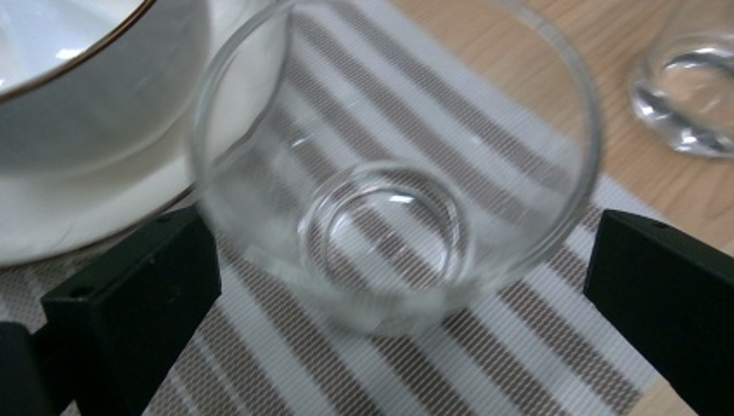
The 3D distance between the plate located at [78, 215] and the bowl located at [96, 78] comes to 7.0 cm.
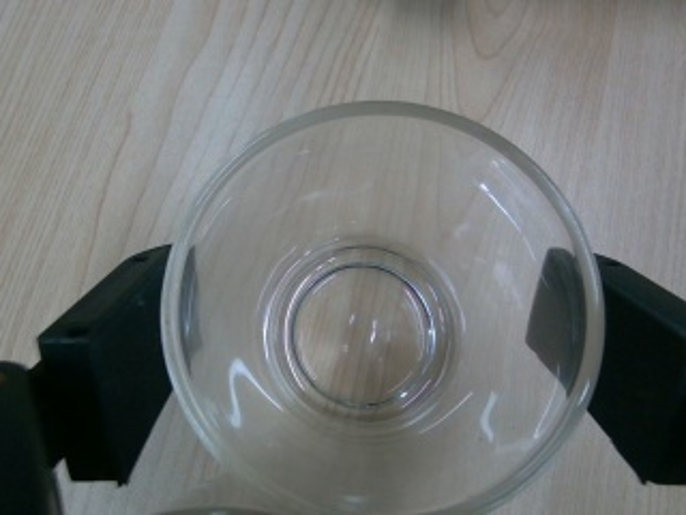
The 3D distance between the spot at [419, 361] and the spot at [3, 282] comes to 15.2 cm.
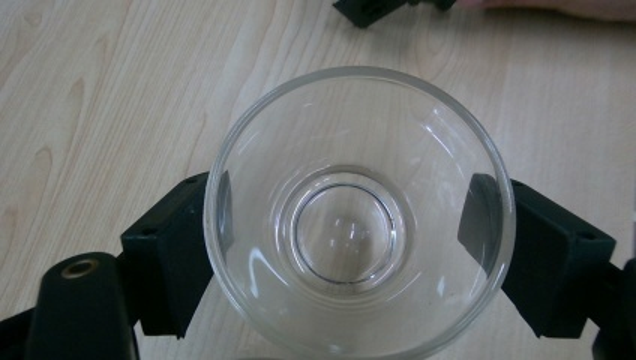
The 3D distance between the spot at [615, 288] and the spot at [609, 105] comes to 18.6 cm.
